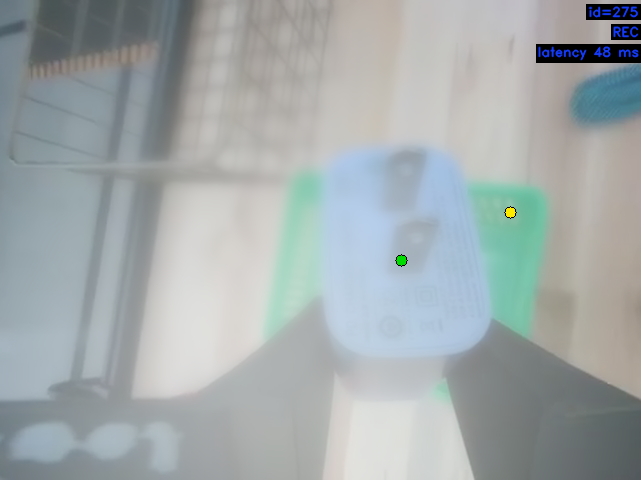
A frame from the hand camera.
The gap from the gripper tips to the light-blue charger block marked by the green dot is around 3.8 centimetres.
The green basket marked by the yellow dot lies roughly 15.5 centimetres from the fingertips.
